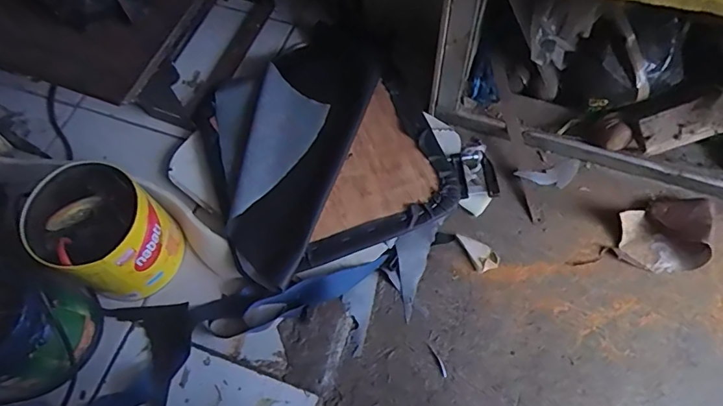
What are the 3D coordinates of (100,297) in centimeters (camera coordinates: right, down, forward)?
(-35.9, 13.0, 66.6)

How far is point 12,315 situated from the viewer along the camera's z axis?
1.840ft

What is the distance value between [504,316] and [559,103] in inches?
14.40

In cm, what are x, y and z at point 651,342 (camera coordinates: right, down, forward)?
(40.1, 19.3, 66.7)

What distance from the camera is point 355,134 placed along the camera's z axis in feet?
2.483

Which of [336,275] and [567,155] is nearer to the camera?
[336,275]

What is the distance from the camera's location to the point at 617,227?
2.410 feet

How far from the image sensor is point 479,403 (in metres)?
0.648

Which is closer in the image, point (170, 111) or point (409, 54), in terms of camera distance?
point (170, 111)

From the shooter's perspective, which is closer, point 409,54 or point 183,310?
point 183,310

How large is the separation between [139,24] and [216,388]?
48.1 centimetres

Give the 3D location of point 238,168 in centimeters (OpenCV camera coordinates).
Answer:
(-19.0, -5.4, 74.6)

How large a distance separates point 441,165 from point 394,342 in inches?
10.50

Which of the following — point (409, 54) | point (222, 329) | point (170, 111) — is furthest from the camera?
point (409, 54)

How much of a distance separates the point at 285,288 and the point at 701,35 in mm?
727

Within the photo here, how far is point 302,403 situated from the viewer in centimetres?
64.0

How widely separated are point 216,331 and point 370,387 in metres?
0.225

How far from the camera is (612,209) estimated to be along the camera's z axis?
753 millimetres

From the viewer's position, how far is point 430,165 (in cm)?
72.3

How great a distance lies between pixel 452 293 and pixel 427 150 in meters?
0.217

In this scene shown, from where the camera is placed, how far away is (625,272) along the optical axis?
70.9 centimetres

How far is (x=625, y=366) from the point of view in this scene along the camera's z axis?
0.655 m

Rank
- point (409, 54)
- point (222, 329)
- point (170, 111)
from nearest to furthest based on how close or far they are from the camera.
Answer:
point (222, 329) → point (170, 111) → point (409, 54)
